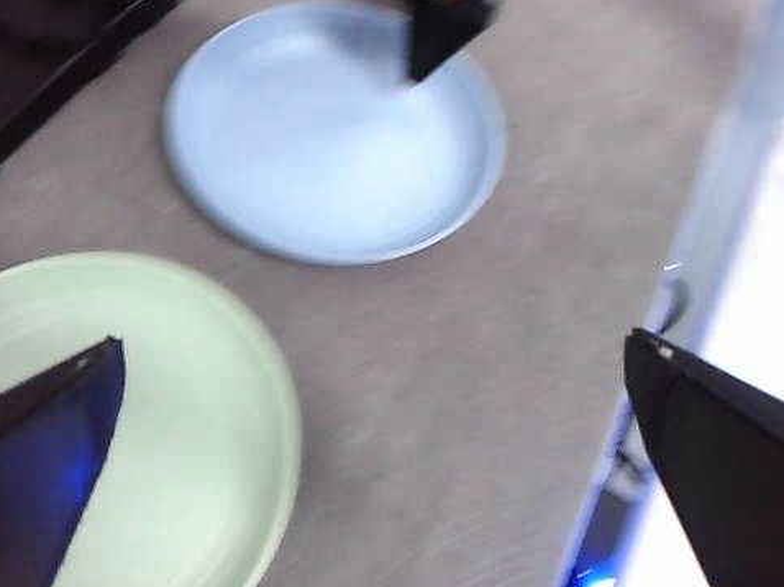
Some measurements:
(1) On the wrist camera, does the arm need to shift up or down to be pointed dead at the green plate at column 187, row 514? Tell me briefly.
Solution: Down, as the camera sees it.
(2) Along the approach direction, how far must the gripper still advance to reach the blue plate at column 304, row 141? Answer in a sentence.
Solution: The blue plate at column 304, row 141 is 33.9 centimetres ahead.
(3) Question for the scene: gripper goes 11 centimetres ahead in its facing direction — is the green plate at column 187, row 514 still beyond it? (yes/no)
Solution: Yes.
